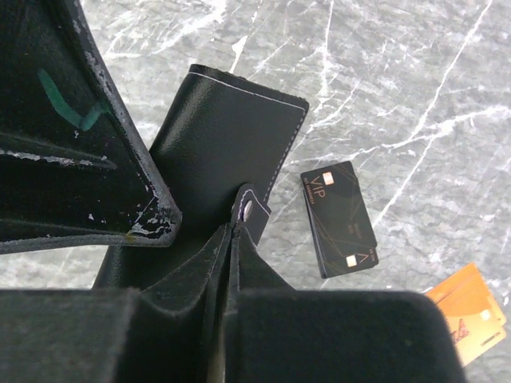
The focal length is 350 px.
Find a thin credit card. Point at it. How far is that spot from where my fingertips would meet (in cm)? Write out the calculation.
Where the fingertips would meet: pixel (231, 233), depth ≈ 14.9 cm
Thin credit card: pixel (345, 243), depth ≈ 31.9 cm
Ahead = object depth − fingertip depth = 31.9 − 14.9 = 17.0 cm
Right of the fingertips ≈ 9.8 cm
Down from the fingertips ≈ 3.1 cm
Straight-line distance = √(ahead² + right² + down²) = √(17.0² + 9.8² + 3.1²) = 19.9 cm
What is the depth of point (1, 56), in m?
0.070
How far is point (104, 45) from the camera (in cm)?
31.5
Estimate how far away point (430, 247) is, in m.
0.340
